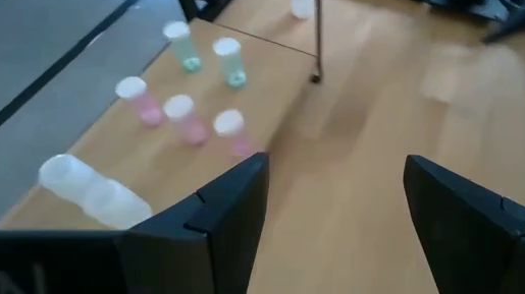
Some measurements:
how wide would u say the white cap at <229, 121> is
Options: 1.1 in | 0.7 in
1.1 in
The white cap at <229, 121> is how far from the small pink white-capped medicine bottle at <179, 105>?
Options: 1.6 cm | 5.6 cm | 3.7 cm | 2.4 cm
5.6 cm
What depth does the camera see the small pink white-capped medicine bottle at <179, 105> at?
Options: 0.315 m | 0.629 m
0.315 m
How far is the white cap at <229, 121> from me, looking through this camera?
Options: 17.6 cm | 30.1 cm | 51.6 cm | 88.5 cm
30.1 cm
